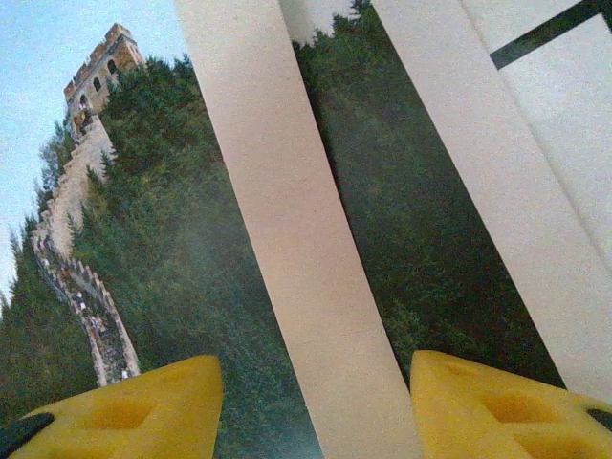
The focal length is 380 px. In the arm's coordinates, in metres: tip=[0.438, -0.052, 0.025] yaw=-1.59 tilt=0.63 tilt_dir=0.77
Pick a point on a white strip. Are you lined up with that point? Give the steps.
White strip: at (351, 382)
Spot straight below the gripper: (329, 360)
Gap right in the image ≈ 0.006 m
Gap up in the image ≈ -0.006 m
Image right, in the arm's axes = (cos(yaw), sin(yaw)) = (cos(-1.59), sin(-1.59)) = (-0.019, -1.000)
Image up, in the arm's axes = (-sin(yaw), cos(yaw)) = (1.000, -0.019)
Move = gap right × image right + gap up × image up = 0.006 × (-0.019, -1.000) + (-0.006) × (1.000, -0.019) = (-0.006, -0.006) m
Goal = tip + move = (0.438, -0.052) + (-0.006, -0.006) = (0.432, -0.058) m
Length of the move = √((-0.006)² + (-0.006)²) = 0.008 m
Lined up (within 0.02 m)? 0.008 < 0.02, so yes
